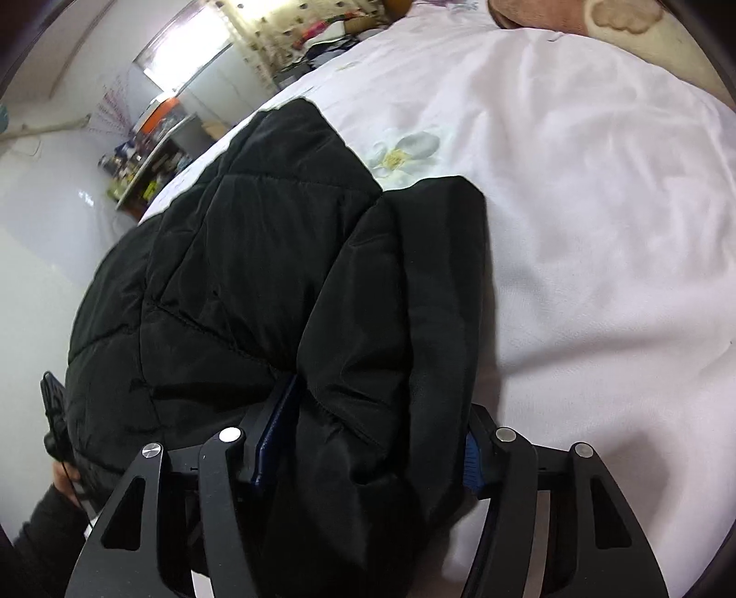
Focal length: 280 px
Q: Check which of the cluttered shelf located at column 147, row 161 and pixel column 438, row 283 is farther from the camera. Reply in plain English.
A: The cluttered shelf located at column 147, row 161 is the farther one.
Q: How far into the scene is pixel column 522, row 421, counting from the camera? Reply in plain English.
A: Around 92 mm.
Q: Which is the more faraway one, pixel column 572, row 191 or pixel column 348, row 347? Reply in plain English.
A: Pixel column 572, row 191 is deeper.
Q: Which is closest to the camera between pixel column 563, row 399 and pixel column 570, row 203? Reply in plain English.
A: The nearer one is pixel column 563, row 399.
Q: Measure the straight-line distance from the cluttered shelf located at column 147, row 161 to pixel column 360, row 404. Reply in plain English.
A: My estimate is 1888 mm.
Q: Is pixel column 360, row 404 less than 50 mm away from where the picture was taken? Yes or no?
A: No
